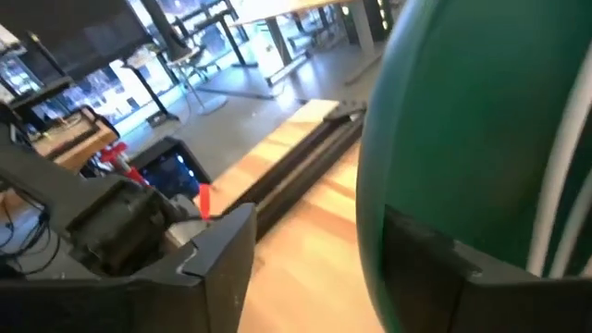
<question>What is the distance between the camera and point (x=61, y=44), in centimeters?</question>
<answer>323.4 centimeters</answer>
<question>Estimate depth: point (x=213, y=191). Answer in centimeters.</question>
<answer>50.0 centimeters</answer>
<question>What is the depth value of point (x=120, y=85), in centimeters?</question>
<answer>366.6 centimeters</answer>
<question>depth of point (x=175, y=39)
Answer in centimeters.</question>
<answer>308.5 centimeters</answer>
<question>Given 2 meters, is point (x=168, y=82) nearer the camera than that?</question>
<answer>no</answer>
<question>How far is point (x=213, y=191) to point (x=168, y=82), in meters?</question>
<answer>3.979 meters</answer>
